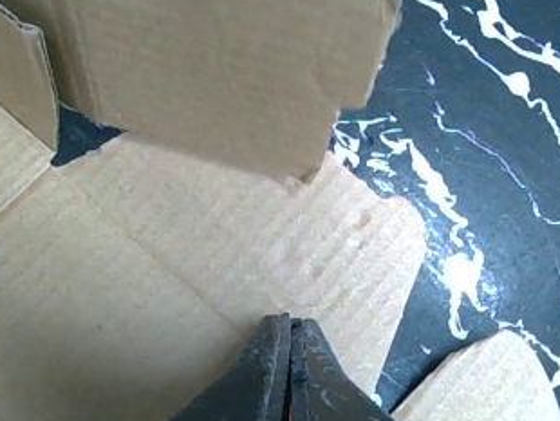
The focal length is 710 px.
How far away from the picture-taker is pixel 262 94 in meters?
0.125

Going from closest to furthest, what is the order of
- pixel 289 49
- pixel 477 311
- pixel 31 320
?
pixel 289 49 < pixel 31 320 < pixel 477 311

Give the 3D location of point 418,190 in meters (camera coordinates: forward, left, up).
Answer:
(0.173, -0.034, 0.005)

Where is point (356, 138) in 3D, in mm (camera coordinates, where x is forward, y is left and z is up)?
(174, -19, 18)

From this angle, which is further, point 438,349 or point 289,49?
point 438,349

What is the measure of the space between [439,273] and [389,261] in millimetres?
14

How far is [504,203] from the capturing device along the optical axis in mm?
177

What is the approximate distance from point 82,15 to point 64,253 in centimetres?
5.3

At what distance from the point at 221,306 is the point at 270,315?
12 millimetres

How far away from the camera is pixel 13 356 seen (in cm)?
14.2

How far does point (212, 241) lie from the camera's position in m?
0.156

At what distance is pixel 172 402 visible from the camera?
0.145m

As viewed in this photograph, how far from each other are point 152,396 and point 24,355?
1.07 inches

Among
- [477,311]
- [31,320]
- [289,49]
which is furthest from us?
[477,311]

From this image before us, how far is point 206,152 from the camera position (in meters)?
0.154

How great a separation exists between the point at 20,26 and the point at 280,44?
4.7 cm

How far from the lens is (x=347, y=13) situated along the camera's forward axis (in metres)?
0.097

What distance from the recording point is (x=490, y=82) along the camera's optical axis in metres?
0.187

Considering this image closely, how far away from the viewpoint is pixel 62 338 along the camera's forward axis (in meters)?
0.144

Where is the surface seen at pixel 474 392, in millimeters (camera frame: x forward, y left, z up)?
(158, -44, -42)

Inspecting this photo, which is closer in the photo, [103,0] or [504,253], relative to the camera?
[103,0]

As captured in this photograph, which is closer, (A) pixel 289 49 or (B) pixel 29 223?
(A) pixel 289 49
